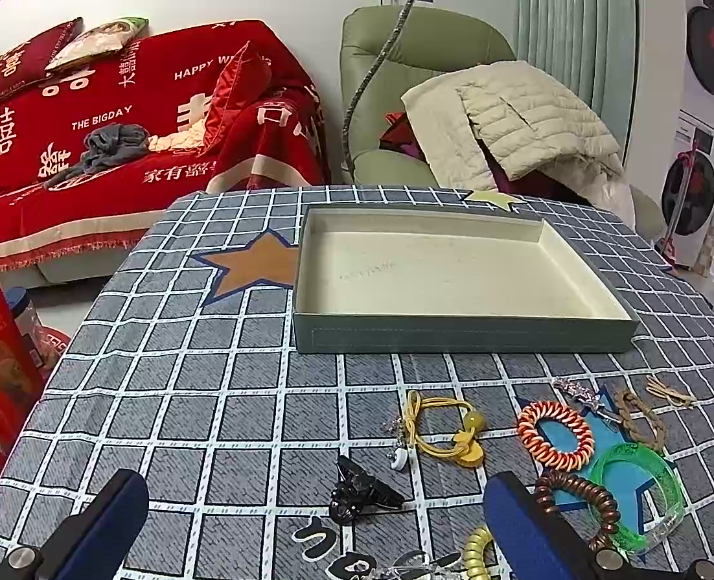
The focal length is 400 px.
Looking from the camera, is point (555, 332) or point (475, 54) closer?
point (555, 332)

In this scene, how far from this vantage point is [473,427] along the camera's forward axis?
223mm

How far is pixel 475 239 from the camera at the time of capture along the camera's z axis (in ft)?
1.51

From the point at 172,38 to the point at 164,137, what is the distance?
19.54 inches

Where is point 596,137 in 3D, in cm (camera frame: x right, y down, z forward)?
(59.1, -39.7, 81.0)

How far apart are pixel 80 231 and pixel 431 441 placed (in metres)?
1.26

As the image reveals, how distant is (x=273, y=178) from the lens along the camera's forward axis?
1.01 meters

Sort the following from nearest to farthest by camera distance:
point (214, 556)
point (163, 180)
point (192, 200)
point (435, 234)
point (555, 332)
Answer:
point (214, 556) < point (555, 332) < point (435, 234) < point (192, 200) < point (163, 180)

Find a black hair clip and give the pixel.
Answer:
[362,495]

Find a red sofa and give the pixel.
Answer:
(99, 99)

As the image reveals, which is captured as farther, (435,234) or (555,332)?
(435,234)

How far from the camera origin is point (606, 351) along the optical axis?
0.30 metres

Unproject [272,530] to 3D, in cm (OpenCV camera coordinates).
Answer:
(-4.0, 11.8, 16.9)

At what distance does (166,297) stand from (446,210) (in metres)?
0.32

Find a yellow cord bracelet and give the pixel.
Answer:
(439, 429)

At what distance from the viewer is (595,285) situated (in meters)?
0.35

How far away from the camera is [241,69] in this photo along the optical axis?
3.461 feet

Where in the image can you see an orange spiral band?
(555,435)

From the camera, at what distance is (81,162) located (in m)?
1.20

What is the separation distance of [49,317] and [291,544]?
1.42 m

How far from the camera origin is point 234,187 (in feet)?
3.30

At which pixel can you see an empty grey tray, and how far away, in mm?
[465,333], 279 mm
